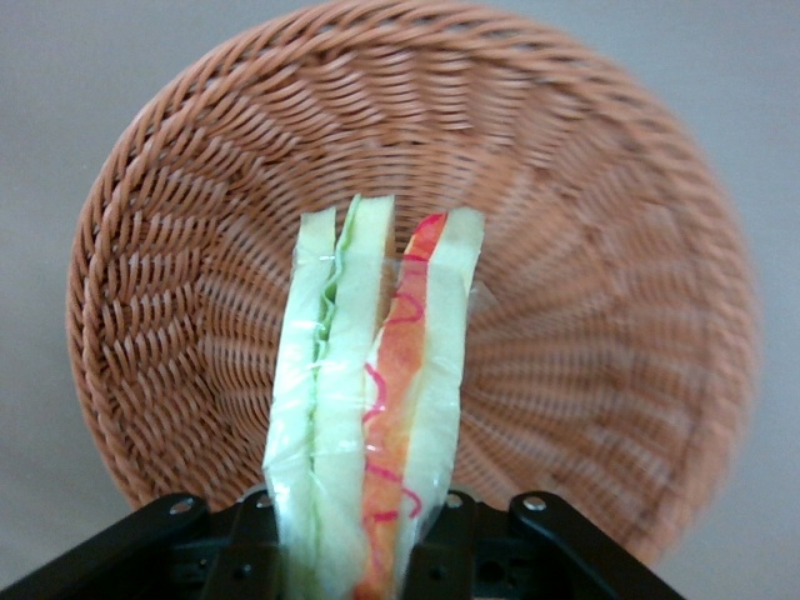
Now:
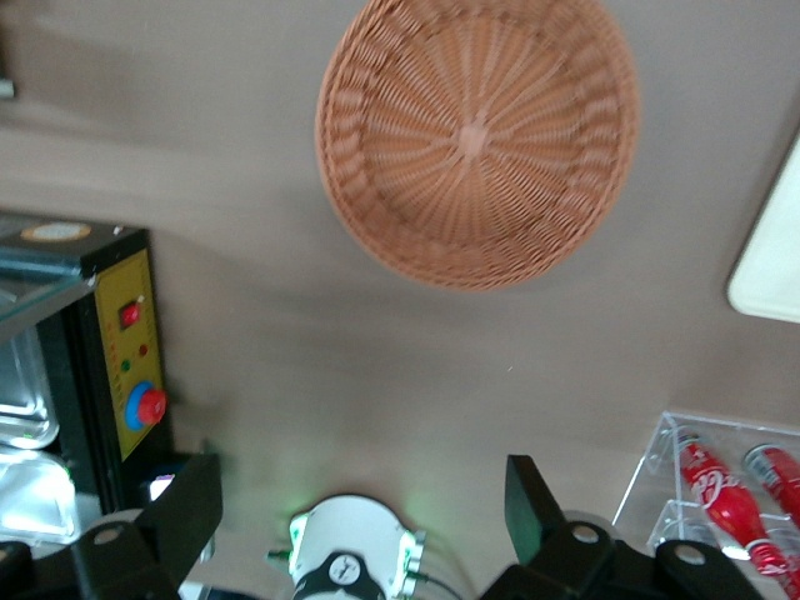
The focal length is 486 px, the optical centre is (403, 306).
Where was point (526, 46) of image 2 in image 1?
[562, 243]
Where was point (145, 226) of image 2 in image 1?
out of view
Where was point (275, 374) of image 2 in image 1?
out of view
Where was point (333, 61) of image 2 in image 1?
[153, 104]
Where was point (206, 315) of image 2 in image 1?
out of view
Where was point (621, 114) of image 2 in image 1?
[690, 458]
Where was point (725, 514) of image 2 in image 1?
out of view
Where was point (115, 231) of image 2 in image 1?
out of view
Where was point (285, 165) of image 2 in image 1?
[61, 239]
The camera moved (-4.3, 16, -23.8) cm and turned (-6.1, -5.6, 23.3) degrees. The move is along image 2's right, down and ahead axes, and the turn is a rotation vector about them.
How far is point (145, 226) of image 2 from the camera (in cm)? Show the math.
Match in image 1: out of view, so can't triangulate
Estimated depth ≈ 56.3 cm
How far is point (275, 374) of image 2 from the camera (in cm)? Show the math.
Match in image 1: out of view, so can't triangulate
Estimated depth ≈ 63.3 cm
